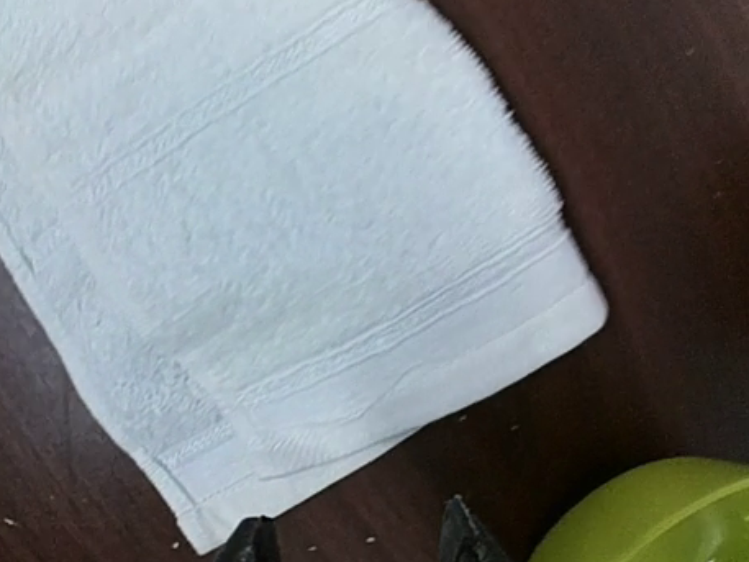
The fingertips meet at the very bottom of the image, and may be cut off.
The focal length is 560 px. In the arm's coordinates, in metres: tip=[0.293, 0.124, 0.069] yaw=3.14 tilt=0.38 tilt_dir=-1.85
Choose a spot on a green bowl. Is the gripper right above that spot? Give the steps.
Green bowl: pixel (689, 552)
Spot straight below the gripper: (338, 433)
Error right in the image: about 0.124 m
Error up in the image: about -0.062 m
Image right, in the arm's axes = (cos(yaw), sin(yaw)) = (cos(3.14), sin(3.14)) = (-1.000, 0.002)
Image up, in the arm's axes = (-sin(yaw), cos(yaw)) = (-0.002, -1.000)
Move = error right * image right + error up * image up = 0.124 * (-1.000, 0.002) + (-0.062) * (-0.002, -1.000) = (-0.124, 0.062) m
New position = tip + move = (0.293, 0.124) + (-0.124, 0.062) = (0.169, 0.186) m
Distance to move = sqrt((-0.124)^2 + 0.062^2) = 0.139 m
Lined up (within 0.02 m)? 0.139 >= 0.02, so no
